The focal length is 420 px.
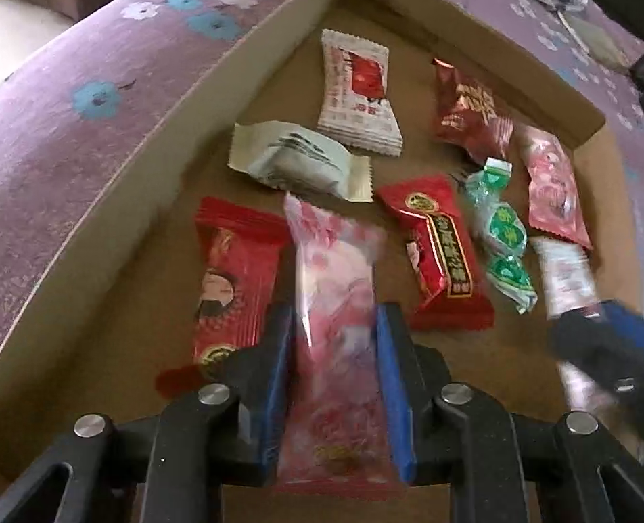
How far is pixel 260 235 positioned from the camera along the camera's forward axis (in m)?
0.131

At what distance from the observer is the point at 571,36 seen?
37.0 cm

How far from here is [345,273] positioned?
128 mm

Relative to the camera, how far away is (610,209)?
0.644 feet

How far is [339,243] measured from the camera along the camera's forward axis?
5.25 inches

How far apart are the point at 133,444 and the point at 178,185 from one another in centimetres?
9.0

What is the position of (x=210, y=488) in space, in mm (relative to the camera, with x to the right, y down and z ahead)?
(-19, 38, 61)

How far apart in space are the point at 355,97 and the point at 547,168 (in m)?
0.108

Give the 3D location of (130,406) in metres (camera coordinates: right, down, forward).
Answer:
(-0.056, 0.044, 0.110)

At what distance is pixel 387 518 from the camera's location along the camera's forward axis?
0.119 m

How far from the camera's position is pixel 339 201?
157 millimetres

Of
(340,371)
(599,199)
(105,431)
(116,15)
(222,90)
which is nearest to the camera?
(105,431)

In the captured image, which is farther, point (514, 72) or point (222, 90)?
point (514, 72)

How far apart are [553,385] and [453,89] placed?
0.155m

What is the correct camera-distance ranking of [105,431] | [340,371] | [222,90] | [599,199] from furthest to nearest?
1. [599,199]
2. [222,90]
3. [340,371]
4. [105,431]

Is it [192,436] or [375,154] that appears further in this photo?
[375,154]

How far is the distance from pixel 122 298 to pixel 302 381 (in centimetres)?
6.1

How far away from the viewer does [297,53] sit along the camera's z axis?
0.191 meters

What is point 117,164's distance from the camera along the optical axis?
13.4 cm

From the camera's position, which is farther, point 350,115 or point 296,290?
point 350,115

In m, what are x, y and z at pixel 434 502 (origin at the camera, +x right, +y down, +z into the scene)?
(0.038, 0.085, 0.125)

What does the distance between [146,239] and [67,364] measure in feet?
0.160

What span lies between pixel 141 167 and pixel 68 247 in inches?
1.29
